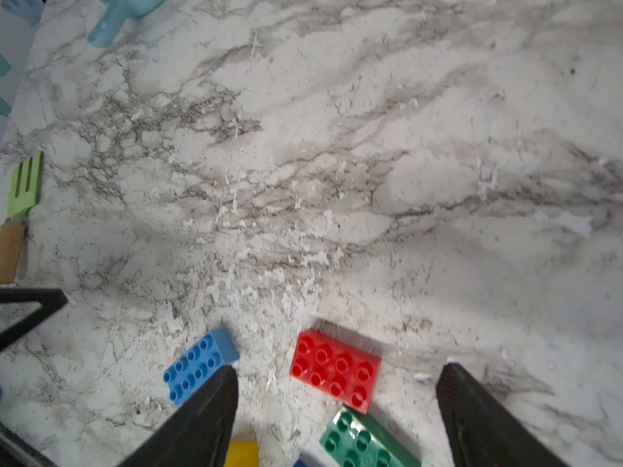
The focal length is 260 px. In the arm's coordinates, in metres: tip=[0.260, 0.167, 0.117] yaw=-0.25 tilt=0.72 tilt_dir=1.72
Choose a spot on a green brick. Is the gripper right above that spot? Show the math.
Green brick: pixel (358, 441)
Spot straight below the gripper: (381, 331)
Gap right in the picture: about -0.014 m
Gap up in the picture: about -0.065 m
Picture right, in the arm's axes = (cos(yaw), sin(yaw)) = (cos(-0.25), sin(-0.25)) = (0.969, -0.247)
Picture up, in the arm's axes = (-sin(yaw), cos(yaw)) = (0.247, 0.969)
Move = gap right * picture right + gap up * picture up = -0.014 * (0.969, -0.247) + (-0.065) * (0.247, 0.969) = (-0.030, -0.060) m
Goal = tip + move = (0.260, 0.167) + (-0.030, -0.060) = (0.230, 0.107) m
Distance to move = sqrt((-0.030)^2 + (-0.060)^2) = 0.067 m
Lined up (within 0.02 m)? 0.067 >= 0.02, so no
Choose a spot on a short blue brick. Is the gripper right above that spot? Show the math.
Short blue brick: pixel (212, 352)
Spot straight below the gripper: (381, 331)
Gap right in the picture: about -0.145 m
Gap up in the picture: about -0.023 m
Picture right, in the arm's axes = (cos(yaw), sin(yaw)) = (cos(-0.25), sin(-0.25)) = (0.969, -0.247)
Picture up, in the arm's axes = (-sin(yaw), cos(yaw)) = (0.247, 0.969)
Move = gap right * picture right + gap up * picture up = -0.145 * (0.969, -0.247) + (-0.023) * (0.247, 0.969) = (-0.146, 0.014) m
Goal = tip + move = (0.260, 0.167) + (-0.146, 0.014) = (0.114, 0.181) m
Distance to move = sqrt((-0.146)^2 + 0.014^2) = 0.147 m
Lined up (within 0.02 m)? 0.147 >= 0.02, so no
